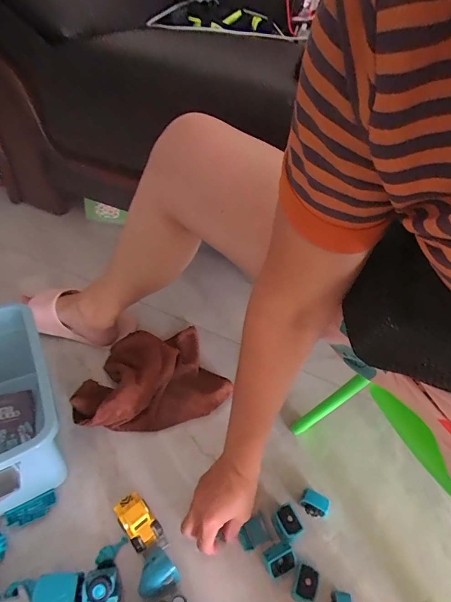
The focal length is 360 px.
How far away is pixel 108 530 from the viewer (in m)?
0.47

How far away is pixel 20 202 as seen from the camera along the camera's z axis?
1035 mm

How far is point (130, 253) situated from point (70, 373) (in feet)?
0.86

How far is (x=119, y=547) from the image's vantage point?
45.4 centimetres

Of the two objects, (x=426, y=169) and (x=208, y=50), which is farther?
(x=208, y=50)

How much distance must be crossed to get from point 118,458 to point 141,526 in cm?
12.0

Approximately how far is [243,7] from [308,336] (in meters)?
0.90

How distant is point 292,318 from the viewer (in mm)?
319

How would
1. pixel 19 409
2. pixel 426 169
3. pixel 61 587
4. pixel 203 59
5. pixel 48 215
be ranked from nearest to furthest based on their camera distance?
1. pixel 426 169
2. pixel 61 587
3. pixel 19 409
4. pixel 203 59
5. pixel 48 215

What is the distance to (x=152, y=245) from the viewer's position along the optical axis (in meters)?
0.50

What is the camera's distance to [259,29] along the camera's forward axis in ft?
2.74

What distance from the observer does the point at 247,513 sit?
17.02 inches

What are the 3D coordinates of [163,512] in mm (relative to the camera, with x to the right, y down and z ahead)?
(-84, 288, 486)

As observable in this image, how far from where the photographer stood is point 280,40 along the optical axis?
32.59 inches

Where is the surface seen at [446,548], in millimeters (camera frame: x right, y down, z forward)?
(294, 329, 473)

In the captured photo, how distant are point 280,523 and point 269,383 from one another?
23.1 cm

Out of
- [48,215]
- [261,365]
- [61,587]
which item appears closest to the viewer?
[261,365]

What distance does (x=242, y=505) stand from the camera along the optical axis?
1.396 feet

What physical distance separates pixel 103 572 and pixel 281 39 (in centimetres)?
104.7

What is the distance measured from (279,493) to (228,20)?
989 millimetres

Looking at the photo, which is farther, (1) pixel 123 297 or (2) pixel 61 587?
(1) pixel 123 297

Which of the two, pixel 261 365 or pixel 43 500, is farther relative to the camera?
pixel 43 500

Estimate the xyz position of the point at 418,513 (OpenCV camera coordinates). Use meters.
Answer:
(0.273, 0.300, 0.502)
